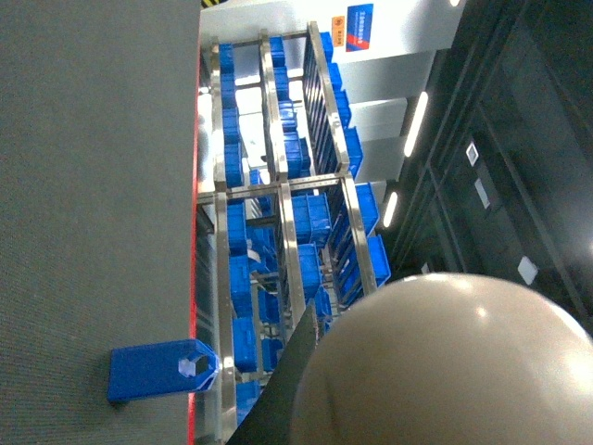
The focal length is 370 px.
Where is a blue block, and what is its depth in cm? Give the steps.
Location: (145, 371)
Edges: (158, 343), (165, 394)
Span in pixels = sqrt((165 - 158)^2 + (394 - 343)^2) = 51 px
Real span ≈ 4.5 cm
Distance from the camera = focal length * real span / span in pixels = 370 * 4.5 / 51 = 32.6 cm
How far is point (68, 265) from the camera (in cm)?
31.7
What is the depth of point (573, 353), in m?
0.067
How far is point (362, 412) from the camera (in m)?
0.069
